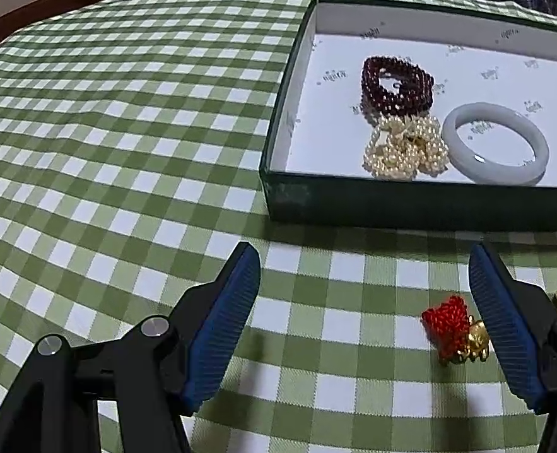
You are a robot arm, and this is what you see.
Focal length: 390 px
- Estimate the extra distance from the camera to the surface at 335,78 compared with the surface at 388,355. Use centimeters.
- approximately 11.4 cm
- Can you tell how far the surface at 510,163 is from the camera? Use centimeters.
- approximately 19.7 cm
- Estimate depth: the surface at 371,64. Use centimeters.
- approximately 24.4 cm
- Estimate the real-world distance between the surface at 371,64 and the surface at 253,439. Use centimeters.
- approximately 23.4 cm
